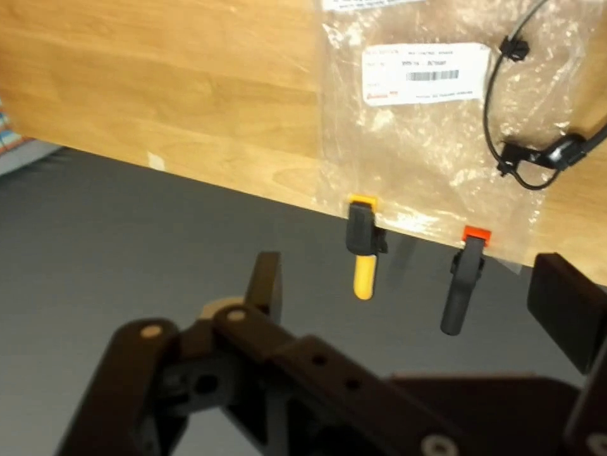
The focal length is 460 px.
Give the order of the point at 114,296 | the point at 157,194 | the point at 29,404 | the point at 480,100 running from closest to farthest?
1. the point at 480,100
2. the point at 29,404
3. the point at 114,296
4. the point at 157,194

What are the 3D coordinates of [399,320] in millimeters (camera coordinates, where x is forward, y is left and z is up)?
(884, -185, -177)

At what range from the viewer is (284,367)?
3.48 inches

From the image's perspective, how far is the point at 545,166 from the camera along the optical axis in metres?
0.407

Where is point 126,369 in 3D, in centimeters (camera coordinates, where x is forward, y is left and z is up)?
(9.5, 3.5, -2.8)

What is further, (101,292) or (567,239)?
(101,292)

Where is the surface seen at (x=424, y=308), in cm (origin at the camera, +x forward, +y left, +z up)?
(90.6, -24.0, -16.0)

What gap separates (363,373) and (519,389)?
0.032 metres

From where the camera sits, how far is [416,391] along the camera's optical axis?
0.291 feet

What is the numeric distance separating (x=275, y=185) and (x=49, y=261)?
22.88 inches

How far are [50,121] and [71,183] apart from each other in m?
0.409

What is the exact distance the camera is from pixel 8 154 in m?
0.785

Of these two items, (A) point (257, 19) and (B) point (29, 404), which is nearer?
(A) point (257, 19)

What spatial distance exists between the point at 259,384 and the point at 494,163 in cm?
40.0

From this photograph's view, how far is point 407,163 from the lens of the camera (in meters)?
0.476

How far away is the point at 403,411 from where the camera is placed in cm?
7.4

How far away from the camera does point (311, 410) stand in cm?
8.5

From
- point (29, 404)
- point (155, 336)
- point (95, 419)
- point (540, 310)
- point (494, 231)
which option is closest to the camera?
point (95, 419)

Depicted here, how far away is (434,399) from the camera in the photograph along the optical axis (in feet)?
0.284

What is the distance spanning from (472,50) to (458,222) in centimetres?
18.1

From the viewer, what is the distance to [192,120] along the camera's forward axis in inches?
22.23

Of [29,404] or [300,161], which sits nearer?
[300,161]

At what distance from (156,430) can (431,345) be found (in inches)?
32.92
